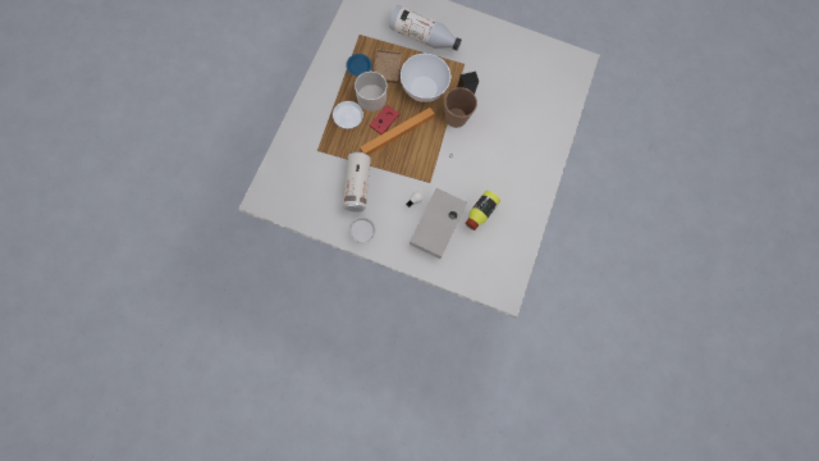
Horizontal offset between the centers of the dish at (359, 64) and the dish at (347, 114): 5.7 inches
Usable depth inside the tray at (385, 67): 0.3 inches
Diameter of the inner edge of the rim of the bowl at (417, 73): 4.7 inches
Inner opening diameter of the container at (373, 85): 2.9 inches
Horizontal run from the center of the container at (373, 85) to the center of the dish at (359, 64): 3.7 inches
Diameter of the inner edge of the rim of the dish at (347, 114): 2.8 inches
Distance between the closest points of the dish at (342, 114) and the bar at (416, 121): 2.2 inches
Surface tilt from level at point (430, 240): 0 deg
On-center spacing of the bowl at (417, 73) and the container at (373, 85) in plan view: 5.4 inches
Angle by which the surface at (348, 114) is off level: 0 deg
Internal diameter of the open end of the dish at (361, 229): 2.2 inches
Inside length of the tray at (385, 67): 3.2 inches
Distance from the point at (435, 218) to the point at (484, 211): 4.5 inches
